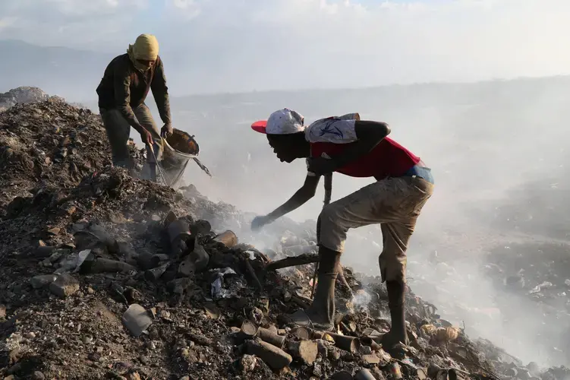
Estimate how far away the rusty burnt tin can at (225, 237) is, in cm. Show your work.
Endpoints: (213, 239), (237, 239)
True size ~ 19.8 cm
Size in the image = 237 - 213 = 24 px
Focal length ~ 440 px
Distance from the camera = focal length * true size / size in the image = 440 * 19.8 / 24 = 363.0 cm
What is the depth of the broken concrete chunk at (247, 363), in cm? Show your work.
Endpoints: (239, 363), (257, 363)
True size ~ 9.6 cm
Size in the image = 257 - 239 = 18 px
Distance from the camera = focal length * true size / size in the image = 440 * 9.6 / 18 = 234.7 cm
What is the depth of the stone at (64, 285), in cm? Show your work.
Endpoints: (49, 285), (79, 285)
True size ~ 17.1 cm
Size in the image = 79 - 49 = 30 px
Distance from the camera = focal length * true size / size in the image = 440 * 17.1 / 30 = 250.8 cm
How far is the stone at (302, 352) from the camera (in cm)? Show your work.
Endpoints: (288, 349), (318, 349)
True size ~ 16.6 cm
Size in the image = 318 - 288 = 30 px
Distance from the camera = focal length * true size / size in the image = 440 * 16.6 / 30 = 243.5 cm
